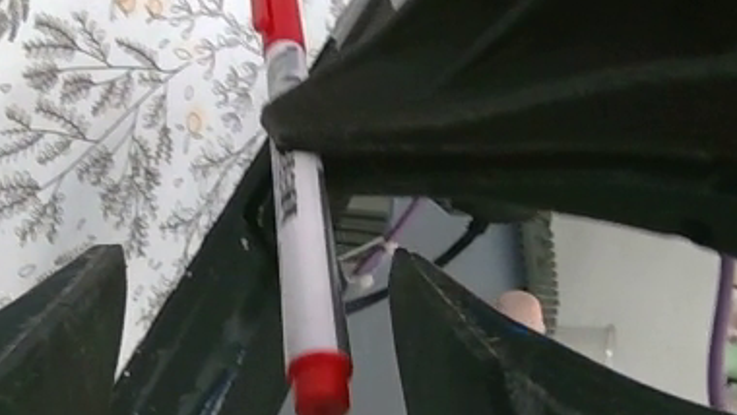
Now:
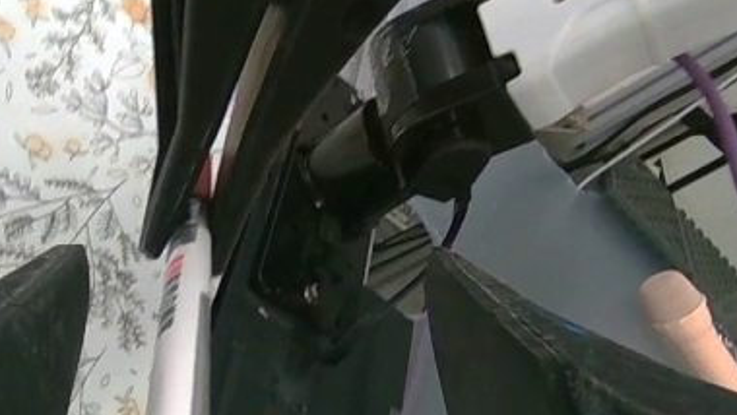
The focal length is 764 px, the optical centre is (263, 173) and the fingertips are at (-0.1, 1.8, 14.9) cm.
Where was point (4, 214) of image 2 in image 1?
[68, 68]
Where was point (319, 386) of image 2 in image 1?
[264, 333]
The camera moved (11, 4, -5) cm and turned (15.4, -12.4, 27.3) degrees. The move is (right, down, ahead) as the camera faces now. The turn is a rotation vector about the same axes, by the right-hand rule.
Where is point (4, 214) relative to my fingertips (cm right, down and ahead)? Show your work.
Match in image 1: (68, 68)
Lens distortion: small
With the camera's turn undone = (68, 68) rotated by (-15.4, 12.4, -27.3) degrees = (253, 329)
Parallax in x = 253 - 4 = 249 px
Pixels from centre = 253 - 263 = -10 px
Depth = (focal length · move right - pixels from centre · move ahead) / parallax = (764 · 11 - (-10) · (-5)) / 249 = (8404 - 50) / 249 = 8354 / 249 = 33.6 cm
Right of the camera = (x - centre x) · depth / focal length = (4 - 263) · 33.6 / 764 = -11.4 cm
Down from the camera = (y - centre y) · depth / focal length = (214 - 173) · 33.6 / 764 = 1.8 cm
Offset = (right, down, depth) - fingertips = (-11.4, 1.8, 33.6) - (-0.1, 1.8, 14.9) = (-11.3, 0.0, 18.7) cm
Between the fingers? no
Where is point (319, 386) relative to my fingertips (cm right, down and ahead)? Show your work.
Match in image 1: (264, 333)
Lens distortion: small
With the camera's turn undone = (264, 333) rotated by (-15.4, 12.4, -27.3) degrees = (572, 505)
Parallax in x = 572 - 319 = 253 px
Pixels from centre = 572 - 263 = 309 px
Depth = (focal length · move right - pixels from centre · move ahead) / parallax = (764 · 11 - 309 · (-5)) / 253 = (8404 - (-1545)) / 253 = 9949 / 253 = 39.3 cm
Right of the camera = (x - centre x) · depth / focal length = (319 - 263) · 39.3 / 764 = 2.9 cm
Down from the camera = (y - centre y) · depth / focal length = (386 - 173) · 39.3 / 764 = 11.0 cm
Offset = (right, down, depth) - fingertips = (2.9, 11.0, 39.3) - (-0.1, 1.8, 14.9) = (3.0, 9.2, 24.4) cm
Between the fingers? no
